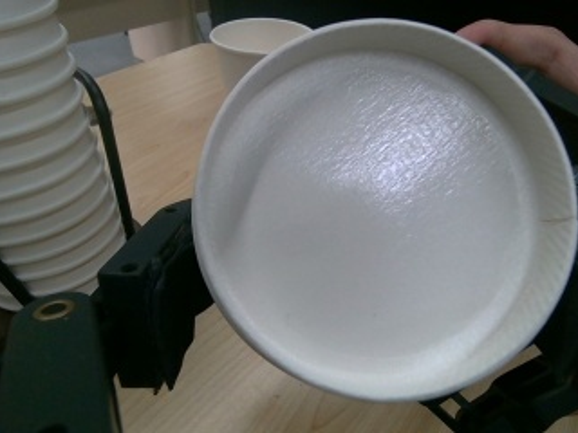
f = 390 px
- Point to any cup, then give the depth in cm. It may not be in the frame, in which case answer 'missing'.
- (378, 208), 8cm
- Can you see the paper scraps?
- No.
